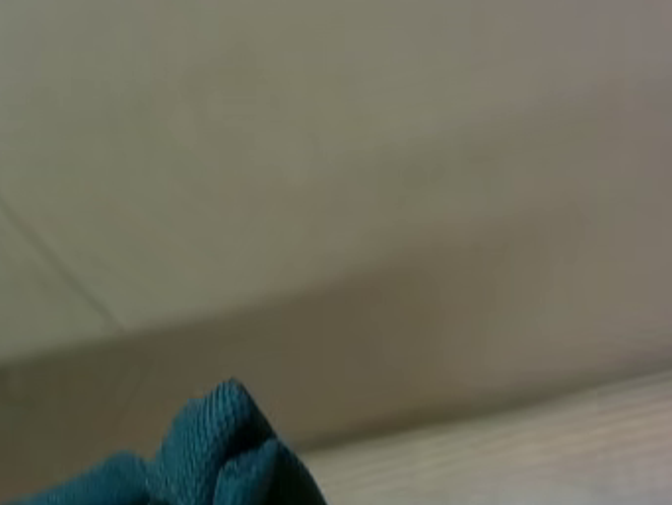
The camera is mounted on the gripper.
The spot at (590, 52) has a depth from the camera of 31.7 cm.
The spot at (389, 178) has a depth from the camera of 35.2 cm.
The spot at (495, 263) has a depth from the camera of 42.9 cm.
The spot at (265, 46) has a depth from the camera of 27.6 cm.
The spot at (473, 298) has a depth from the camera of 45.5 cm.
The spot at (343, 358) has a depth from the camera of 48.4 cm.
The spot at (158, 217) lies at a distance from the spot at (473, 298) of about 22.6 cm.
